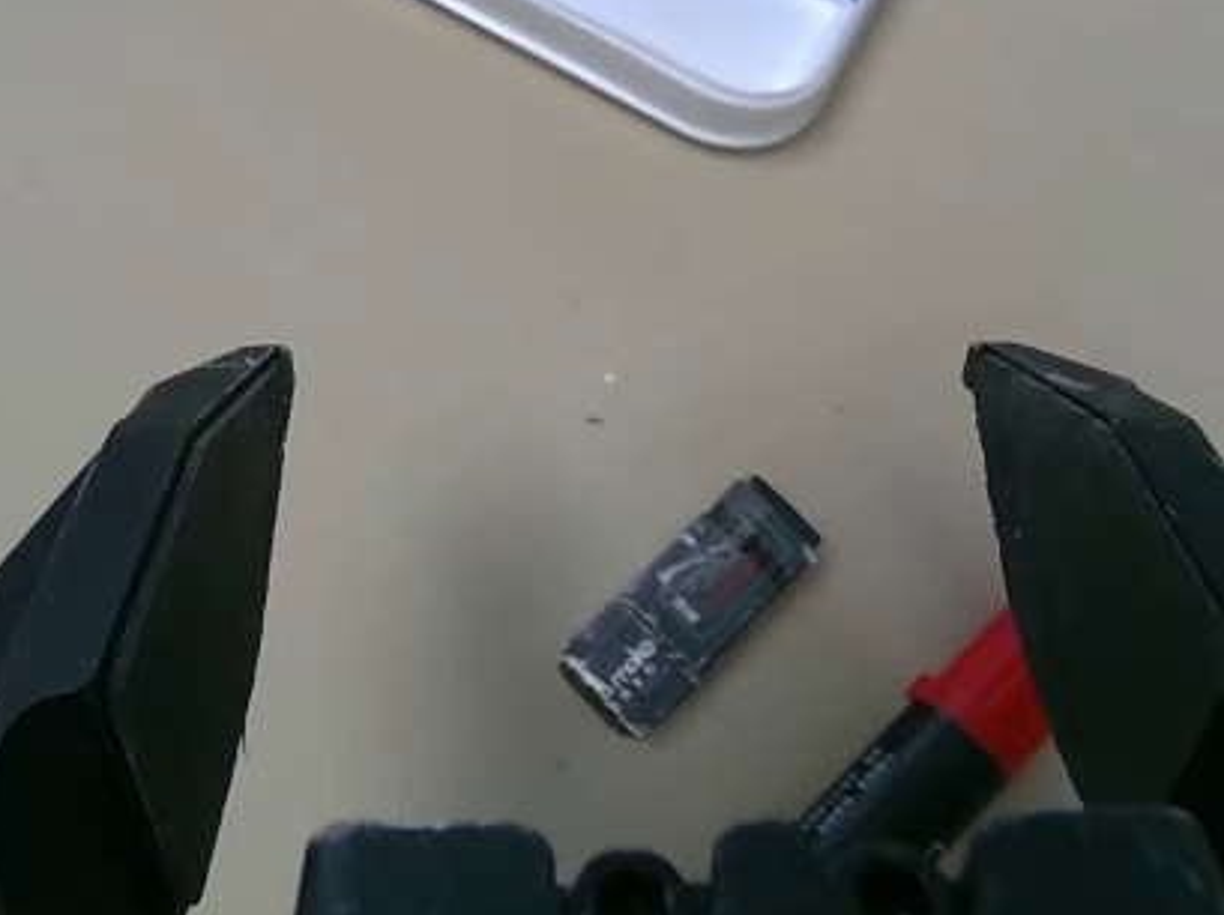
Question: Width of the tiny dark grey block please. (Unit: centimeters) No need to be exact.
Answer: 2 centimetres.

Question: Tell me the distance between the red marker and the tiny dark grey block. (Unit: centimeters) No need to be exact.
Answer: 4 centimetres.

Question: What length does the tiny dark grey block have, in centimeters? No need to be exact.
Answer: 4 centimetres.

